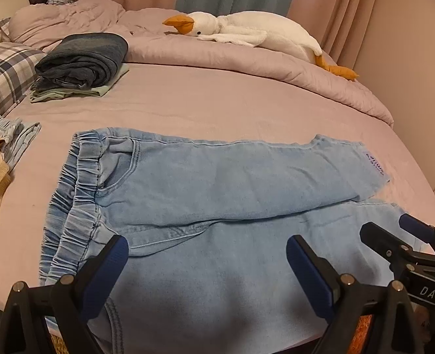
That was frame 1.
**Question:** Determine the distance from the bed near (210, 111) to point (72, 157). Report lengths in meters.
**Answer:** 0.278 metres

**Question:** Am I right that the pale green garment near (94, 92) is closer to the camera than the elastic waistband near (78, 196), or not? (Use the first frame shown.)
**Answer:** no

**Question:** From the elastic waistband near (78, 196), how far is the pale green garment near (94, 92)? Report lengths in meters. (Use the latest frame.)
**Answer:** 0.302 metres

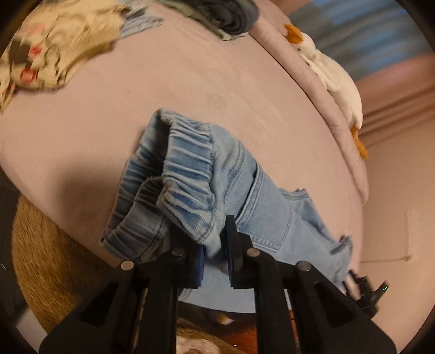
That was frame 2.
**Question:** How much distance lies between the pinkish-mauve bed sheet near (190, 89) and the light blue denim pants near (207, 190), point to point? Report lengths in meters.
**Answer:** 0.159 metres

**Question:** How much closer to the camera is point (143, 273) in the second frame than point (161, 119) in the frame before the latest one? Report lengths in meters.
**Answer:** 0.281 metres

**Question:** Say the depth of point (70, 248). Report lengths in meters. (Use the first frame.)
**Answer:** 0.146 metres

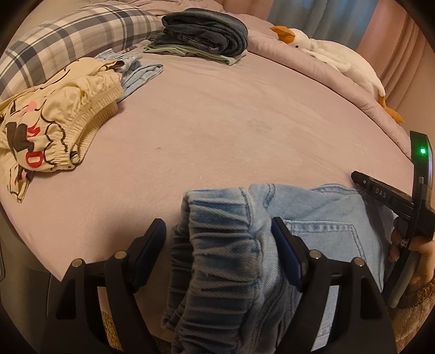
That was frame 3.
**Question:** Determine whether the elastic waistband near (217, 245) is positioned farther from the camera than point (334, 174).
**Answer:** no

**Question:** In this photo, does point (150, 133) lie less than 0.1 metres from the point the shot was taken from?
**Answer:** no

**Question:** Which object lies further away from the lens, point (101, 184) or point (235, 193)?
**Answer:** point (101, 184)

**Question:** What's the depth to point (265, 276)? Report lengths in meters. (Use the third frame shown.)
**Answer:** 0.076 metres

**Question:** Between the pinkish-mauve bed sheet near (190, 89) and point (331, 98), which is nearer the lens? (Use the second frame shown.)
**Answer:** the pinkish-mauve bed sheet near (190, 89)

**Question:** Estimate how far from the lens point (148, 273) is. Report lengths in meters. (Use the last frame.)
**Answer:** 0.074 metres

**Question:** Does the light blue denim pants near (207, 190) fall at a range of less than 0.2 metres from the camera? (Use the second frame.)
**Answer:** yes

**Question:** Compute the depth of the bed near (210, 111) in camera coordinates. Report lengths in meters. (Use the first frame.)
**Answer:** 0.393 metres

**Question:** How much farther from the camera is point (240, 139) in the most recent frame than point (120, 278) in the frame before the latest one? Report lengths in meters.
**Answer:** 0.123 metres

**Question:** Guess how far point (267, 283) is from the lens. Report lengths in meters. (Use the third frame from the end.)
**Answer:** 0.192 metres

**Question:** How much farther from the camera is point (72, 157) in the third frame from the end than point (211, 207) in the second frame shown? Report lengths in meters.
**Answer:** 0.083 metres

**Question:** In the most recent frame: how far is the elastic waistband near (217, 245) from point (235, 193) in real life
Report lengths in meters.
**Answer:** 0.029 metres

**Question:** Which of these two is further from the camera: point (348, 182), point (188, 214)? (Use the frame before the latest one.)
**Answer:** point (348, 182)

